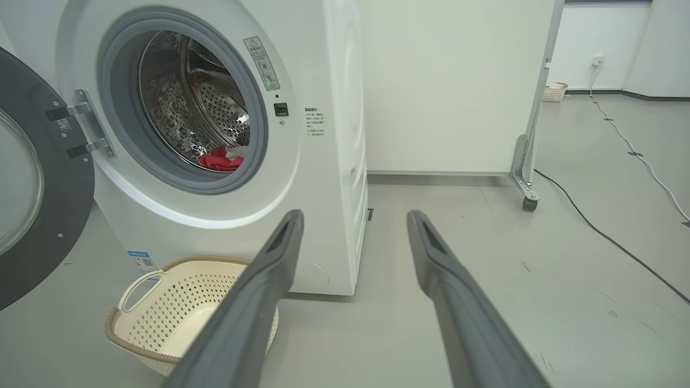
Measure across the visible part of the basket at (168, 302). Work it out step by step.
Real size ≈ 23.1 cm
Endpoints: (132, 353), (201, 257)
Size in the image = √((201 − 132)² + (353 − 257)²) = 118 px
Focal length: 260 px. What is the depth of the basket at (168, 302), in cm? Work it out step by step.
Depth = focal length × real size ÷ size in the image = 260 × 23.1 ÷ 118 = 50.9 cm
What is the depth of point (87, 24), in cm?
40.7
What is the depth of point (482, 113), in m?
0.922
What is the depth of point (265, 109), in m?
0.447
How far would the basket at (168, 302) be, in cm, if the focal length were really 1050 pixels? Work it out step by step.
Depth = focal length × real size ÷ size in the image = 1050 × 23.1 ÷ 118 = 205.6 cm
